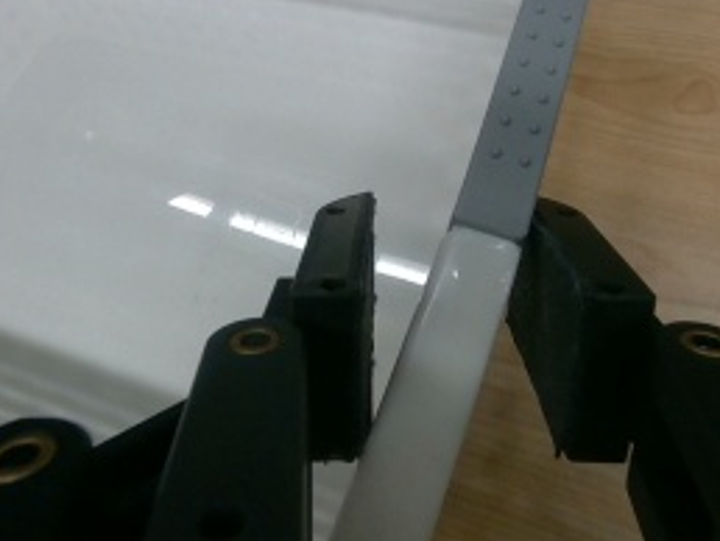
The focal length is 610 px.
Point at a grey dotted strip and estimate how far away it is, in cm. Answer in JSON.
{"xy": [498, 196], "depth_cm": 9.0}
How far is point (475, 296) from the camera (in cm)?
8.4
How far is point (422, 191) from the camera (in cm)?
18.3
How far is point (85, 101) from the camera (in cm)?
21.4
